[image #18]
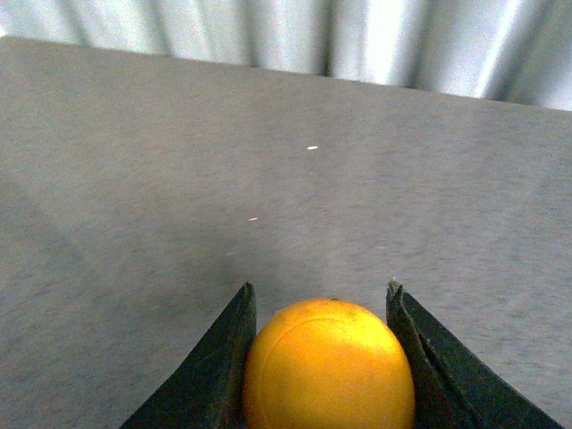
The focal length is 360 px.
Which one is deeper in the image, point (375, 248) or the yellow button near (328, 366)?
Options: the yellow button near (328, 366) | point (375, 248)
point (375, 248)

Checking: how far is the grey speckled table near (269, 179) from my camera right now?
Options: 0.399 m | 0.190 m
0.399 m

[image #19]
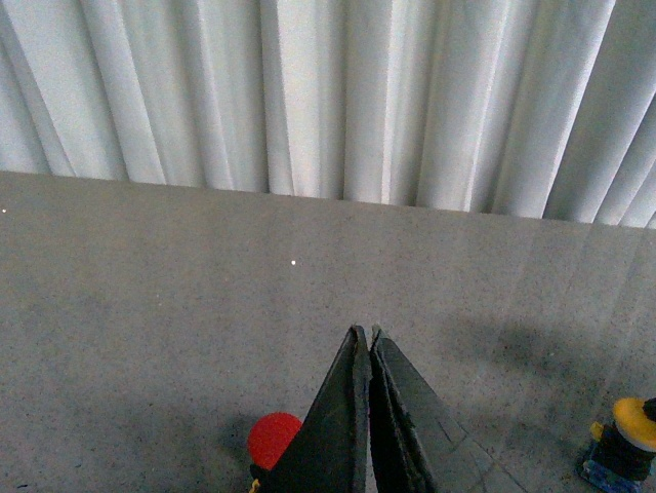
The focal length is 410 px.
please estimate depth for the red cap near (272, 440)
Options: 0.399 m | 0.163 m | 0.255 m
0.255 m

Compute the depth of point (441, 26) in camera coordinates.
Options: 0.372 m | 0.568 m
0.568 m

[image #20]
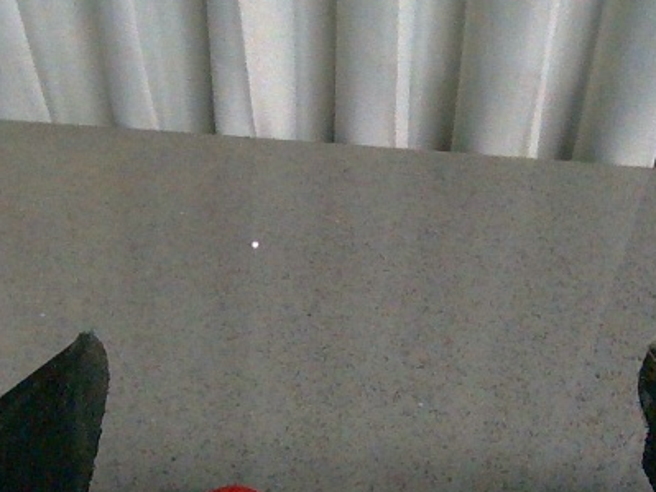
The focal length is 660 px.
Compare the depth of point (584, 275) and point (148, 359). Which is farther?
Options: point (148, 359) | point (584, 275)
point (584, 275)

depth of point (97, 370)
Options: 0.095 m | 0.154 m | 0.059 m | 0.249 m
0.095 m

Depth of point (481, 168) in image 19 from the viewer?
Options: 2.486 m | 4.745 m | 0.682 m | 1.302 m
0.682 m

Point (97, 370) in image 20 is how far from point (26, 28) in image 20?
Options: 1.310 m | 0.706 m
0.706 m

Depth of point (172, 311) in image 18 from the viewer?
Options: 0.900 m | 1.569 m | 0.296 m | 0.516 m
0.296 m

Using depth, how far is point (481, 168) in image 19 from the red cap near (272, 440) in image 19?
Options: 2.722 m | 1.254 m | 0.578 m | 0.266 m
0.578 m

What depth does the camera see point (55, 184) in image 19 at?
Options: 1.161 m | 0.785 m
0.785 m

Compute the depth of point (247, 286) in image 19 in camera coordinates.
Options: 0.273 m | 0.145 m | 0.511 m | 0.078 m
0.511 m

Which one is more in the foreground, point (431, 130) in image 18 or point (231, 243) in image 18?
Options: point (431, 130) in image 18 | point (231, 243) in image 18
point (231, 243) in image 18

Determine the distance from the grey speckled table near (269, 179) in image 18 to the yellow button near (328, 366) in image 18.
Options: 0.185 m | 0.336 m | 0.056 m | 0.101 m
0.336 m

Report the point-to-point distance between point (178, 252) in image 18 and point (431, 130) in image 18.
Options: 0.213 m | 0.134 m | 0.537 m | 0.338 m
0.338 m

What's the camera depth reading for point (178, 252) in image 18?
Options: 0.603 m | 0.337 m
0.337 m

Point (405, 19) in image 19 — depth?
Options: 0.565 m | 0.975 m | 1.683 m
0.565 m

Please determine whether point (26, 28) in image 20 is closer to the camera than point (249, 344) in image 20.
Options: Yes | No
No

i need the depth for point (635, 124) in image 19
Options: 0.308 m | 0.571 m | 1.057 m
0.571 m

